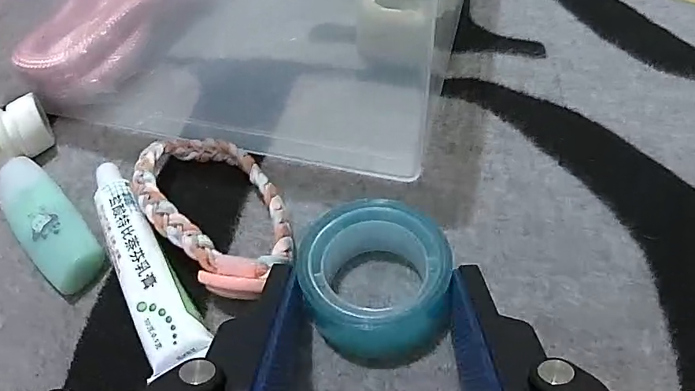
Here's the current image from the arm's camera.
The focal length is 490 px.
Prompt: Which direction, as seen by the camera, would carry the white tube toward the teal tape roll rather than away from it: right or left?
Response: Right

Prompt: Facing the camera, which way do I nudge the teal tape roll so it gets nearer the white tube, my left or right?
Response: Right

